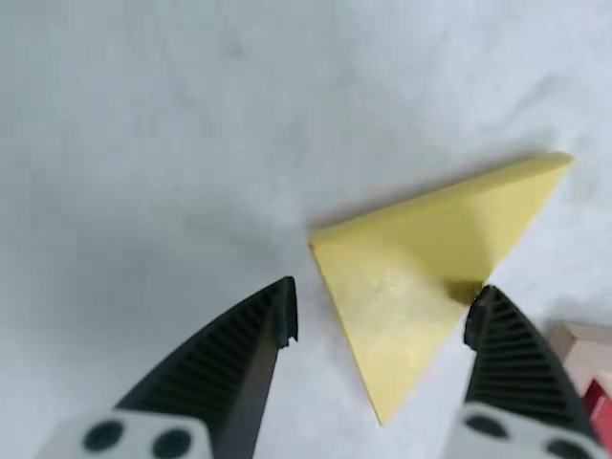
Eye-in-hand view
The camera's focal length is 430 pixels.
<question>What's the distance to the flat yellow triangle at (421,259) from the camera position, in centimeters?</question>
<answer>Somewhere near 13.0 cm.</answer>
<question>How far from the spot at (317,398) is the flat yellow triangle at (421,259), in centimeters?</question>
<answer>~6.8 cm</answer>
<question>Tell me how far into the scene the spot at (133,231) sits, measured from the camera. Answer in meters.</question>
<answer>The camera is 0.136 m from the spot at (133,231).</answer>
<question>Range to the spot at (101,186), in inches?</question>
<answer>Somewhere near 5.1 in.</answer>
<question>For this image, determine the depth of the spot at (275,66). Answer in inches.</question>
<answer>Its depth is about 4.6 in.</answer>
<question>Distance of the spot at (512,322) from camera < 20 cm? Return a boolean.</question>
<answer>true</answer>
